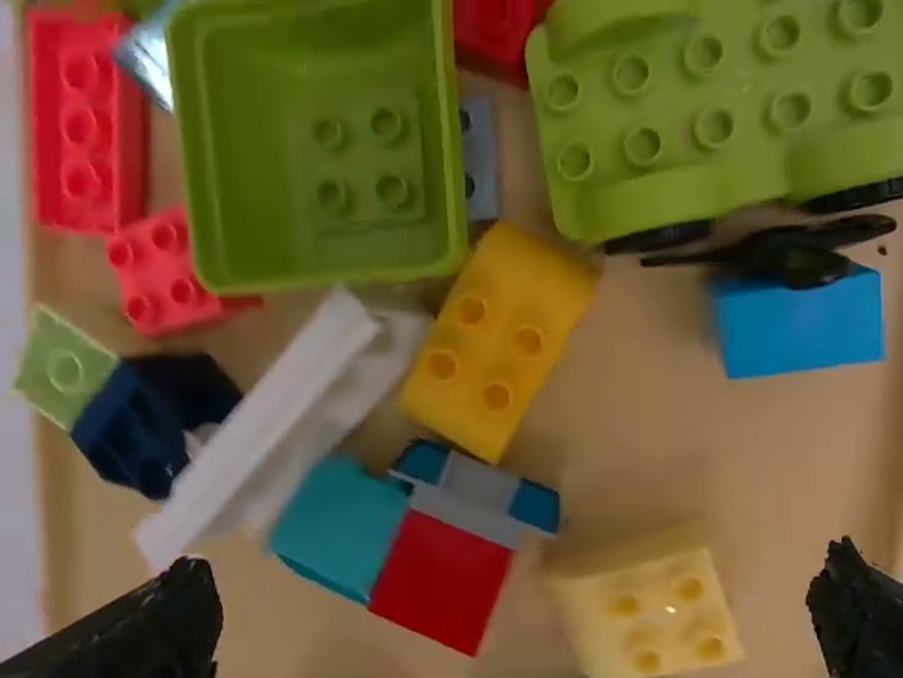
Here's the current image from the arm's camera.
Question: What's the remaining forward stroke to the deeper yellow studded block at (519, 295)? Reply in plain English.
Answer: That'd be 7.7 cm.

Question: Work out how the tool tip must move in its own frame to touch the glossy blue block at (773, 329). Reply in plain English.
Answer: 5.8 cm right, 2.4 cm up and 5.2 cm forward in the hand's frame.

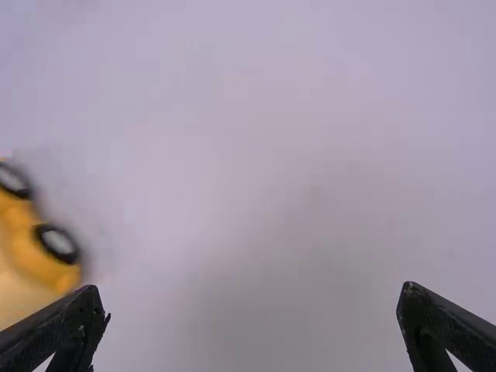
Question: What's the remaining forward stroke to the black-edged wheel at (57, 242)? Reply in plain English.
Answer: That'd be 6.0 cm.

